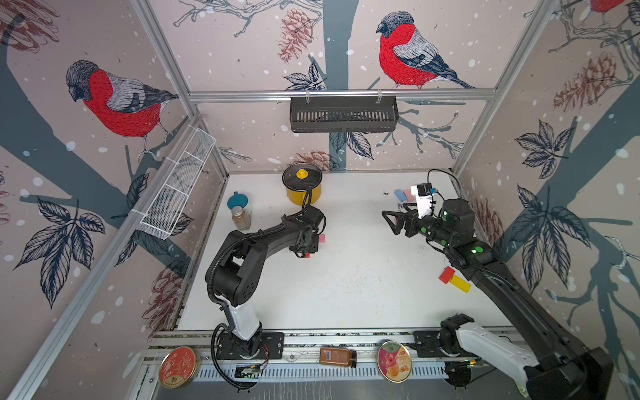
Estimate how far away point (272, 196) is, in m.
1.14
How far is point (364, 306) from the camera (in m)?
0.83
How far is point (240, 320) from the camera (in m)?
0.56
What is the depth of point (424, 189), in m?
0.63
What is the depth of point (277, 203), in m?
1.10
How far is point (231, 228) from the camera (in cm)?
100.6
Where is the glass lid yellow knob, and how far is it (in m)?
(298, 177), 1.035 m
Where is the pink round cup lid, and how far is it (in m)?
(394, 359), 0.692 m
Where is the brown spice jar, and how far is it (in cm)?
(241, 216), 96.4 cm
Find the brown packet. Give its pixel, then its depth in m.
(336, 356), 0.693 m
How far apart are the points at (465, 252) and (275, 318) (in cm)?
63.5
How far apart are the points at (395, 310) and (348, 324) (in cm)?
17.1
